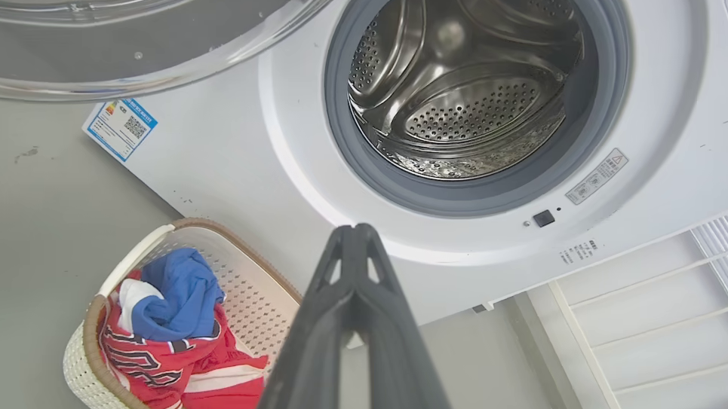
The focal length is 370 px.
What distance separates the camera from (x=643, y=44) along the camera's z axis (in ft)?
1.249

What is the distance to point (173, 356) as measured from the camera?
1.236 feet

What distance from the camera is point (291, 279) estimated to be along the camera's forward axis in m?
0.637

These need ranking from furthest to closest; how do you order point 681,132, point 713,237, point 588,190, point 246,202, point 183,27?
point 713,237 → point 246,202 → point 588,190 → point 681,132 → point 183,27

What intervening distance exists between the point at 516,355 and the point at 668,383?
2.388 ft

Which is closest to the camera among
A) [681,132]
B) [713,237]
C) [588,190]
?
[681,132]

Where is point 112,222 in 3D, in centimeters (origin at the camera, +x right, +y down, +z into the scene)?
(-37.1, 2.7, 53.3)

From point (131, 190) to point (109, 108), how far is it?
0.135 metres

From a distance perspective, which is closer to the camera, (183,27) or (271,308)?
(183,27)

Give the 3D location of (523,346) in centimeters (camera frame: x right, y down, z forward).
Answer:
(71.5, 63.8, 164.4)

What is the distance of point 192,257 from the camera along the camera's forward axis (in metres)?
0.465

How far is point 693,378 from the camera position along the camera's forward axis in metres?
1.531

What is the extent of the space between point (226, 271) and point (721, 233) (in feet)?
6.616

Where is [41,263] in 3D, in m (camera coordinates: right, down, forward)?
(-0.403, 0.073, 0.441)

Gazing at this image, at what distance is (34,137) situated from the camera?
20.02 inches

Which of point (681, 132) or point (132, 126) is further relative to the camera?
point (132, 126)

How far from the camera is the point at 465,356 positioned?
46.78 inches

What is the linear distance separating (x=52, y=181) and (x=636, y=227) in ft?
2.611

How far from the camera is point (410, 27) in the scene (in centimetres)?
75.2

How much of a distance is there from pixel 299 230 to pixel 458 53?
1.651 ft

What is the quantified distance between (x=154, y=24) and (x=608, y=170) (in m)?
0.511

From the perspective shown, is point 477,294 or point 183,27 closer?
point 183,27

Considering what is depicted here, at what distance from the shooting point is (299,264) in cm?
61.9
